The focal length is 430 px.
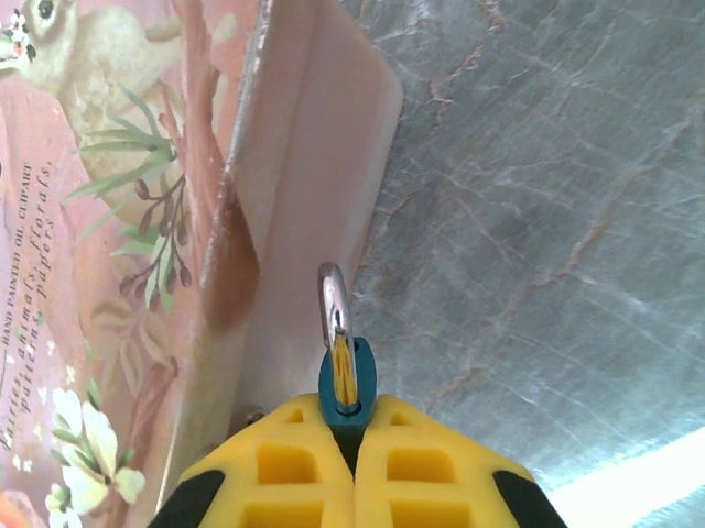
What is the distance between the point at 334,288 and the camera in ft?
0.287

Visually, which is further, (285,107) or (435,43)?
(435,43)

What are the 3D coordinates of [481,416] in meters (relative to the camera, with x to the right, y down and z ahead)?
(0.043, 0.053, 0.147)

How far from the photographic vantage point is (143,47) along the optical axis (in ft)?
0.279

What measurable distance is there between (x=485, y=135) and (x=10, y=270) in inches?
5.52

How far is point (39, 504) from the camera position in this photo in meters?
0.104

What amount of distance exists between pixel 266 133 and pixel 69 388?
7.4cm

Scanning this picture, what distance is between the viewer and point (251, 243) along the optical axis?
87 millimetres

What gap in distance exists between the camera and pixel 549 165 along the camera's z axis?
0.448ft

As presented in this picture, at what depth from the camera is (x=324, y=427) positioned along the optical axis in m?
0.078

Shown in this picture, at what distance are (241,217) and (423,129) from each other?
9.0 cm

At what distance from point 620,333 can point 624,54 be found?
0.085 m

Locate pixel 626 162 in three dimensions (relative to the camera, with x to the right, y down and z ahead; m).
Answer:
(0.081, -0.030, 0.129)

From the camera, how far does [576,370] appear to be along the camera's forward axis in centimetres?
13.6

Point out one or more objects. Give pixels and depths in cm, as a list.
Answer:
- pink tin [121,220]: 8.9 cm
- padlock [347,382]: 8.0 cm
- shackle [333,295]: 8.7 cm
- worktop [529,220]: 13.9 cm

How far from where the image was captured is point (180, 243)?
83 millimetres

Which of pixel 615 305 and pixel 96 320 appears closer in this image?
pixel 96 320

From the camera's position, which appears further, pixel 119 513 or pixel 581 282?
pixel 581 282
